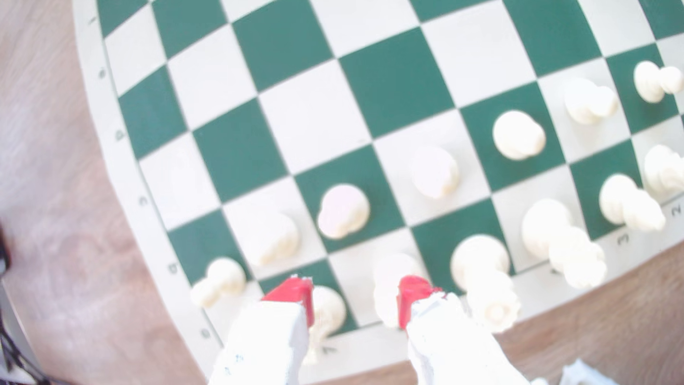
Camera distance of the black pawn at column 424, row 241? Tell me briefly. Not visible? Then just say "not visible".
not visible
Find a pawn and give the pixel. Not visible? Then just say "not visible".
column 344, row 216
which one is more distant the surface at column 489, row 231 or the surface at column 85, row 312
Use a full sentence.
Of the surface at column 489, row 231 and the surface at column 85, row 312, the more distant from the viewpoint is the surface at column 85, row 312.
